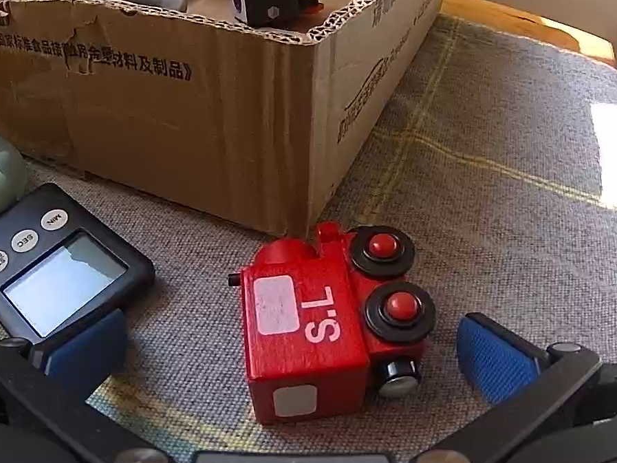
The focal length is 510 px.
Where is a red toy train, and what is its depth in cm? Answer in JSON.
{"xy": [335, 320], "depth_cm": 12.4}
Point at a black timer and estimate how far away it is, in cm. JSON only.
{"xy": [48, 268], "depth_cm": 15.7}
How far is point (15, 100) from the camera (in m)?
0.187
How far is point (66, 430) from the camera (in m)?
0.061
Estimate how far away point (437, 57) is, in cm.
29.1
